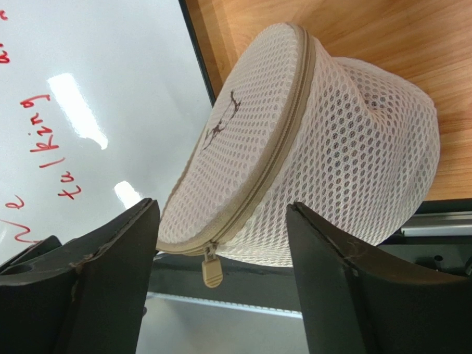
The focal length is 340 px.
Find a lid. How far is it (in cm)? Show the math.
Position in the image: (248, 134)
Edge pixels: (190, 252), (299, 27)
Span in pixels = √((299 - 190)² + (252 - 27)²) = 250 px
Actual span ≈ 12.7 cm
Depth = focal length · actual span / span in pixels = 340 · 12.7 / 250 = 17.3 cm
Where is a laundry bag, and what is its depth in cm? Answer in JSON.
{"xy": [320, 138], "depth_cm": 15.3}
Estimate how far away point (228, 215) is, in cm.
15.9
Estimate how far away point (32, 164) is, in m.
0.32
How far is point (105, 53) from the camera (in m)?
0.29
